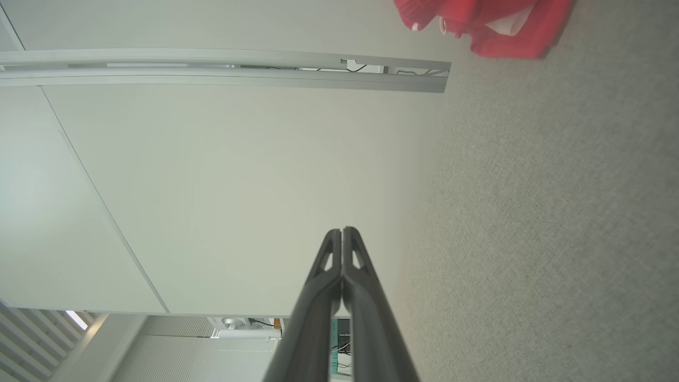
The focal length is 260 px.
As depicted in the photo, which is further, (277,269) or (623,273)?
(277,269)

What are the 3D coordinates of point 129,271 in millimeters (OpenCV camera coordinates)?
(-759, 216, 925)

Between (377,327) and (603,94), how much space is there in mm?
160

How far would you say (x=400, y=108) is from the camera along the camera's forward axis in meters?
0.66

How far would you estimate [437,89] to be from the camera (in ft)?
2.11

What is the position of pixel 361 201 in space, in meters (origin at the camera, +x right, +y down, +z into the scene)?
(0.068, -0.032, 0.819)

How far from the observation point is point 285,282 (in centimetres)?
103.2

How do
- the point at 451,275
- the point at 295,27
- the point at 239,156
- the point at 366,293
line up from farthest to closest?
the point at 239,156 > the point at 295,27 > the point at 451,275 > the point at 366,293

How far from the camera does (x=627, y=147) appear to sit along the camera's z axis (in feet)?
0.37

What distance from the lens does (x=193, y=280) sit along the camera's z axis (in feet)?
3.34

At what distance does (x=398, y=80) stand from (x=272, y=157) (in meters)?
0.39

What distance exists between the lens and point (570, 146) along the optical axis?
0.14m

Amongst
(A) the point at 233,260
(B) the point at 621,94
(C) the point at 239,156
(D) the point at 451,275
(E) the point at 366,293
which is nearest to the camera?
(E) the point at 366,293

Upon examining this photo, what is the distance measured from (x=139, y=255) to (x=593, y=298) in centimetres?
113.7

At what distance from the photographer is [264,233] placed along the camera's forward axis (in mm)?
891

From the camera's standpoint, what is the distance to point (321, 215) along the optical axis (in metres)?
0.85

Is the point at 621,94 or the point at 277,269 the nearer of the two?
the point at 621,94

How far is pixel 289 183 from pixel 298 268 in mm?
361

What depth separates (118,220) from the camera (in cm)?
85.5

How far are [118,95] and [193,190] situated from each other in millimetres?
298

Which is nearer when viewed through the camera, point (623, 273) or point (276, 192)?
point (623, 273)

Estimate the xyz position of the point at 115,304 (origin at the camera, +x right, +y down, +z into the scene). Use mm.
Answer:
(-895, 370, 1014)

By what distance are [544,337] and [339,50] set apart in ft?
2.10
